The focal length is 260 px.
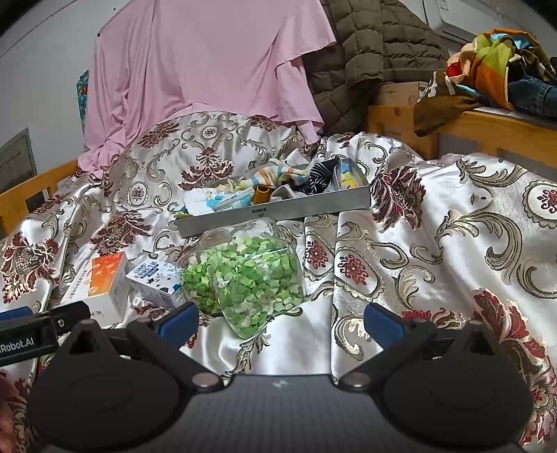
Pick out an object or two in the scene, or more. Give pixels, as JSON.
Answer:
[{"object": "glass jar", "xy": [244, 275]}, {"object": "metal tray", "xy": [275, 213]}]

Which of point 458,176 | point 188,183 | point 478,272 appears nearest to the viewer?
point 478,272

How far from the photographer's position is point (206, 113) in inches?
31.44

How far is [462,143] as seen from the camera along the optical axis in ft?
1.230

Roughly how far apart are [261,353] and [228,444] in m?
0.185

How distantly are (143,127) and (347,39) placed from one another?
92.5cm

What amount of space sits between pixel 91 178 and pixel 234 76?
73.9 centimetres

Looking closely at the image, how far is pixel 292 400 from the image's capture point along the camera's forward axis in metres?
0.049

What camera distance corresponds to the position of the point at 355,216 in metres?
0.382

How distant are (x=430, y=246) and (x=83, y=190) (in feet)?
2.500

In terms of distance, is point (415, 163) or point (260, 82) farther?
point (260, 82)

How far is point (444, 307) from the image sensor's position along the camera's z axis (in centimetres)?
21.1

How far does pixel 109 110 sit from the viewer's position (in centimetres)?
94.1

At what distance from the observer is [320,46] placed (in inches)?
26.65

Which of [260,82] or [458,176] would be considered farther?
[260,82]

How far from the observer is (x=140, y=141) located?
755 mm

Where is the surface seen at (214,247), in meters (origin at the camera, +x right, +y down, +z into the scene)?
(-0.083, 0.006, 0.316)

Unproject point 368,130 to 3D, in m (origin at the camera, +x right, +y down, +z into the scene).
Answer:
(0.282, -0.362, 0.748)
